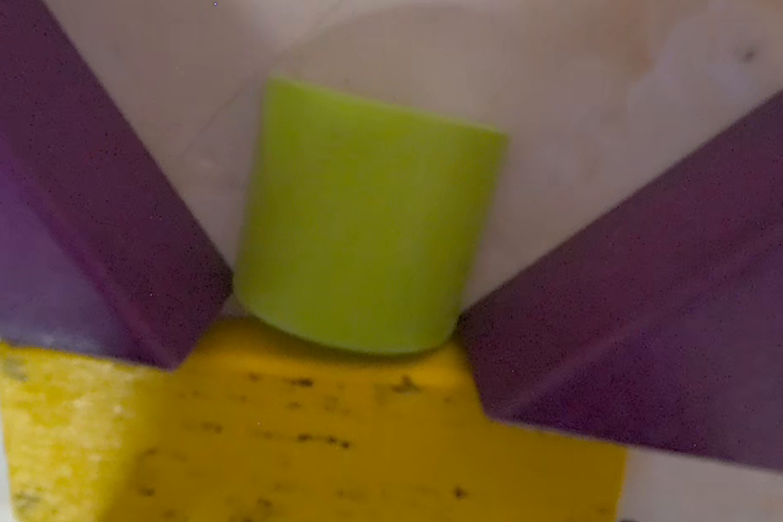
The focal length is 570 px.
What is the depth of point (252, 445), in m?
0.081
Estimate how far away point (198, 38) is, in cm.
8.3
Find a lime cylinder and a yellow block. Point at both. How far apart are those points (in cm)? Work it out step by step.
Lime cylinder: pixel (378, 278), depth ≈ 7.2 cm
Yellow block: pixel (283, 443), depth ≈ 8.0 cm
Gap in the image plane ≈ 2.6 cm
Depth gap = 8.0 − 7.2 = 0.8 cm
Distance = √(gap in the image plane² + depth gap²) = √(2.6² + 0.8²) = 2.7 cm
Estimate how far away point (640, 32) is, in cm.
8.2
